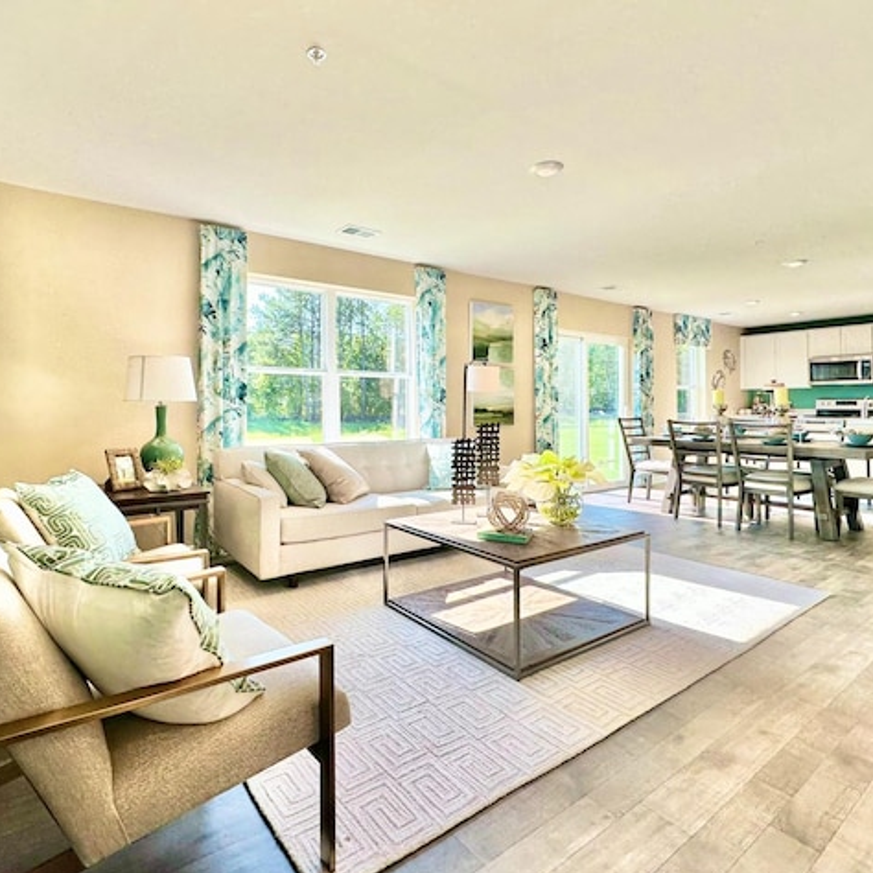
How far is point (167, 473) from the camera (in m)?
3.539
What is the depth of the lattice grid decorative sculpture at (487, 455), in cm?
340.2
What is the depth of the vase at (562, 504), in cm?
296.5
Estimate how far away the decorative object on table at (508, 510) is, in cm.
282.8
